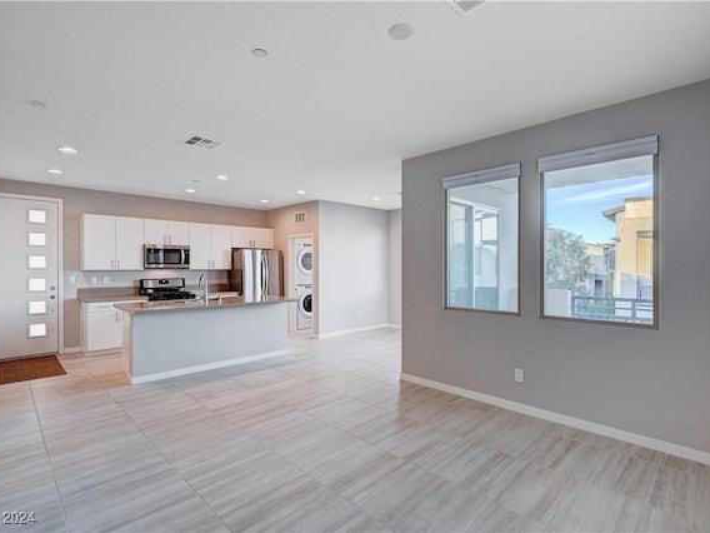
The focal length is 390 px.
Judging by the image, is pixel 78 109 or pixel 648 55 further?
pixel 78 109

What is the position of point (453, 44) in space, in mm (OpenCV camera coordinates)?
(566, -1275, 2234)

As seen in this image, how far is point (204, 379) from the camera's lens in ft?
15.4

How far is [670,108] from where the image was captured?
275cm

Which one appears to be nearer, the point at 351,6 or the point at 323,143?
the point at 351,6

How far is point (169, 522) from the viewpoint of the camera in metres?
2.09

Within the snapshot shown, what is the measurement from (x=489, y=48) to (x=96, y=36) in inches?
86.9

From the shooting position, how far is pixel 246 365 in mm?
5330

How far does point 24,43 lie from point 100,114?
3.42ft

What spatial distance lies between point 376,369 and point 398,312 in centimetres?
339

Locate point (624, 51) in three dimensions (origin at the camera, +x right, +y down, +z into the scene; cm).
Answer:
(160, -127, 228)

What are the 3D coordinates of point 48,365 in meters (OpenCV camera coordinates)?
(-4.13, 1.34, 5.38)

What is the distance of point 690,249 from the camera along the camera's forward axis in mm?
2649

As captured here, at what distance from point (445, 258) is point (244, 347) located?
10.2 feet

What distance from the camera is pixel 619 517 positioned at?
6.79ft

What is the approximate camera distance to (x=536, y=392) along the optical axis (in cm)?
344

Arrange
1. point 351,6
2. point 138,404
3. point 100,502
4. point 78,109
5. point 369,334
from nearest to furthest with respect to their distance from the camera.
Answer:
1. point 351,6
2. point 100,502
3. point 78,109
4. point 138,404
5. point 369,334

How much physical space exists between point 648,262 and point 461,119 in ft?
6.03

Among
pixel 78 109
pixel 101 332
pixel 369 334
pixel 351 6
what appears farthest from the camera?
pixel 369 334

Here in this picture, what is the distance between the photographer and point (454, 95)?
290 centimetres

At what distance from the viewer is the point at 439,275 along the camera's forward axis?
4.22 metres

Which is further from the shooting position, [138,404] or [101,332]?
[101,332]

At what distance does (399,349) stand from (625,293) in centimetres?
374
